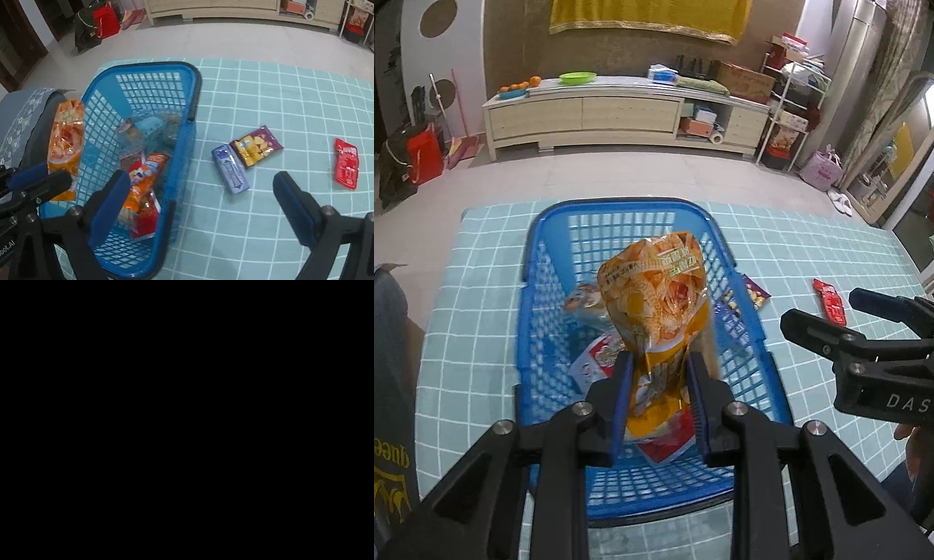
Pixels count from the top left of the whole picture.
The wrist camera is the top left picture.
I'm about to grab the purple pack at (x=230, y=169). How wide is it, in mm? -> Approximately 30mm
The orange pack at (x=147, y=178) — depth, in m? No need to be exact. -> Approximately 0.21m
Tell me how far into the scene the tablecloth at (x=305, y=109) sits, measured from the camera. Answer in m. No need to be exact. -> Approximately 0.31m
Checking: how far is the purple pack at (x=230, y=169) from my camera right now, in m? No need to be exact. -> Approximately 0.25m
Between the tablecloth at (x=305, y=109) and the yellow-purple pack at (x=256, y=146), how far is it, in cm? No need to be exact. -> Approximately 13cm
